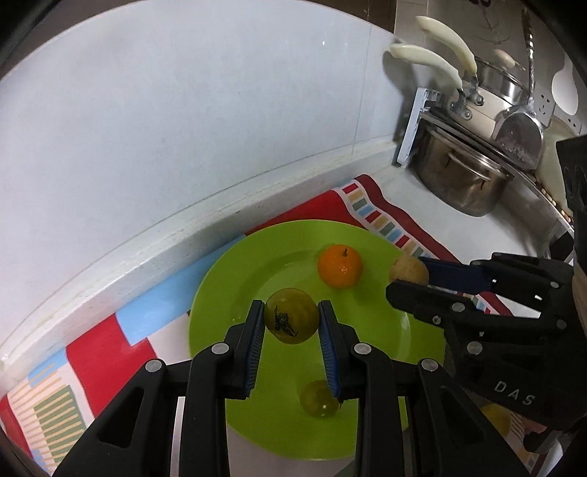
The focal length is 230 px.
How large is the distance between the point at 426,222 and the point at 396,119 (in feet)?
0.661

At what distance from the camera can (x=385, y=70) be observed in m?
0.227

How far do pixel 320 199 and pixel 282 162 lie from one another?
66 millimetres

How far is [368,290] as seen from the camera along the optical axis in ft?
0.666

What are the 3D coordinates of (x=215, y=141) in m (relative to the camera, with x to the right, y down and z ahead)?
(-0.063, -0.090, 0.167)

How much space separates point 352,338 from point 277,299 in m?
0.042

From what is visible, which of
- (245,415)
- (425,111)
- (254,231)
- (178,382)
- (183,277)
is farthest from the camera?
(425,111)

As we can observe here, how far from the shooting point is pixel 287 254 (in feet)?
0.720

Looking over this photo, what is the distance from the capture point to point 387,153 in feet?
1.147

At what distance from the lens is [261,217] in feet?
0.787

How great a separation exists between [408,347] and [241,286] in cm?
15.7

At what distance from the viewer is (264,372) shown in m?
0.153

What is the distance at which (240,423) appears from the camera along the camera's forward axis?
11.7 centimetres

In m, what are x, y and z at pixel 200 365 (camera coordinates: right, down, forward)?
(-0.032, 0.041, 0.068)

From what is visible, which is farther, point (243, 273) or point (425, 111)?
point (425, 111)

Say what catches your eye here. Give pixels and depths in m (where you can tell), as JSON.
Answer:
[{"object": "yellow fruit", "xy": [495, 418]}, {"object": "small green fruit", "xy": [318, 403], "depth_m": 0.122}, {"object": "yellow-green persimmon", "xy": [291, 315], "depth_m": 0.106}, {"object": "green plate", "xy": [228, 271], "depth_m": 0.197}]

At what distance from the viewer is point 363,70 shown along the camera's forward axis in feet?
0.680
